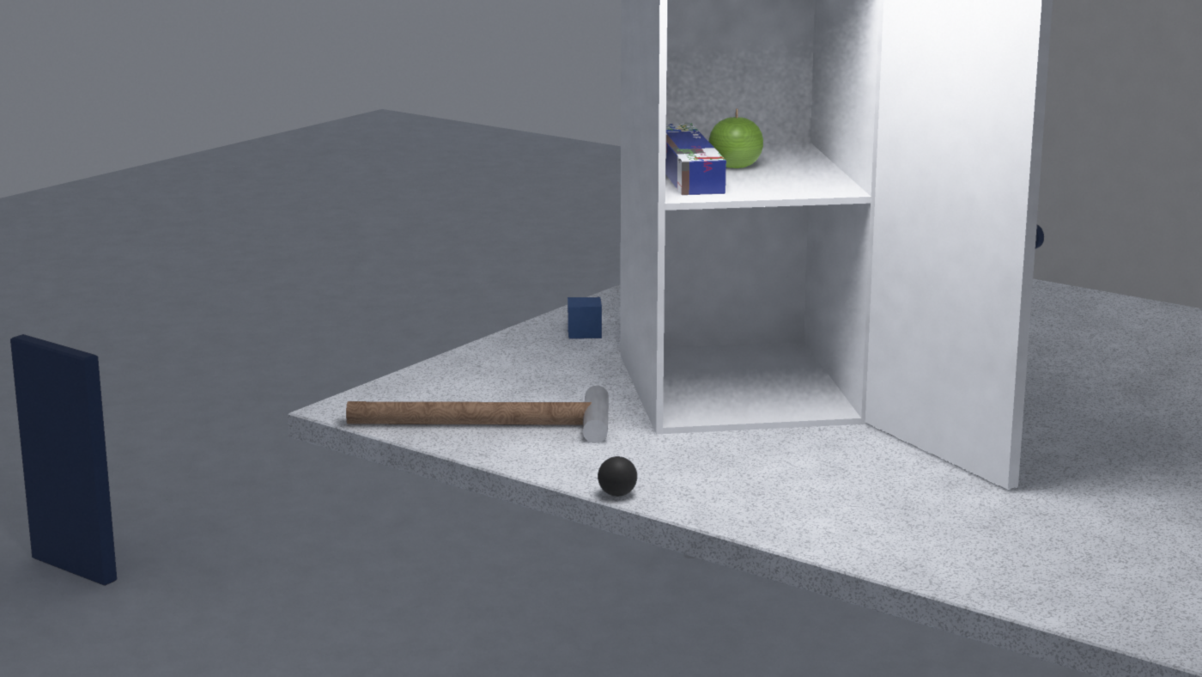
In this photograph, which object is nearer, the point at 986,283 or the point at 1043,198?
the point at 986,283

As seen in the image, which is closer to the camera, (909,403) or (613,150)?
(909,403)

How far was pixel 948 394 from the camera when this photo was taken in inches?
78.25

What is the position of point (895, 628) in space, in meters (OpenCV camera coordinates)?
(0.560, 0.551, 3.682)

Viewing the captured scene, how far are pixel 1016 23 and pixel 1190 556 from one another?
0.520 meters

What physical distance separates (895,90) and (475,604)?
80.09 inches

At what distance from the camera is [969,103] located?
1889mm

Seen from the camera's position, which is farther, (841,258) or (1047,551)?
(841,258)

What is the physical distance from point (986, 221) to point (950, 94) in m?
0.131

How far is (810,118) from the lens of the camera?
2.285 meters

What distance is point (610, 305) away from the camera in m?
2.541

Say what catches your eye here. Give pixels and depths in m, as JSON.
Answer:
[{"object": "ball", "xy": [617, 476], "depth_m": 1.902}, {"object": "box", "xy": [693, 161], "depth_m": 2.033}]

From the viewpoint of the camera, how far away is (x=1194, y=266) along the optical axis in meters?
5.316

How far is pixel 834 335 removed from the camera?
2215mm

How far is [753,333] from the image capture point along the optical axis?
7.738ft

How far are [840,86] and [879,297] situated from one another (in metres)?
0.252

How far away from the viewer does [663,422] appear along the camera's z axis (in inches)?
82.82

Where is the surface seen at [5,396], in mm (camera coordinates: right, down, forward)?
(-1517, 148, 4929)
